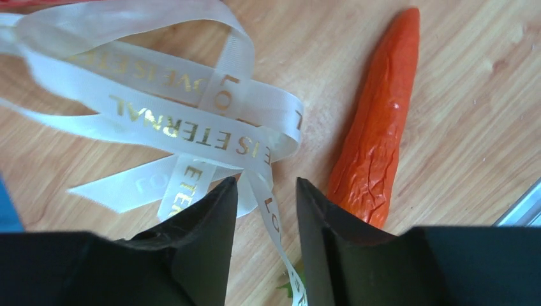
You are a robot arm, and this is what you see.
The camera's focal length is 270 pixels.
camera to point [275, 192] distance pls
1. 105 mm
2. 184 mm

2. 184 mm

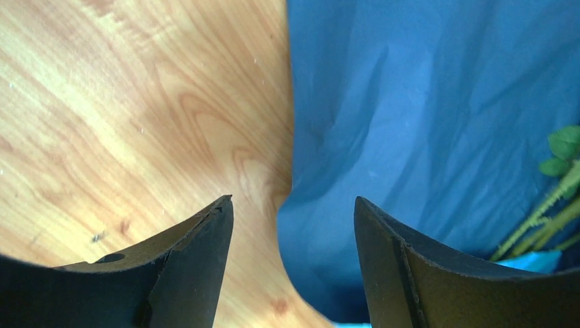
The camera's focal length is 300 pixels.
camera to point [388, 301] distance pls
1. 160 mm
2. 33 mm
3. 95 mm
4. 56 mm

3. 95 mm

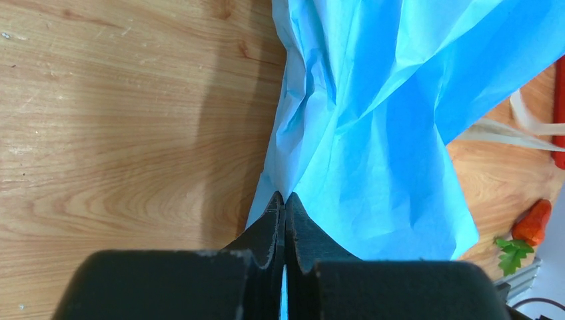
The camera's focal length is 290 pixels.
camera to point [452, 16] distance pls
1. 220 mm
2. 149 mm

2. 149 mm

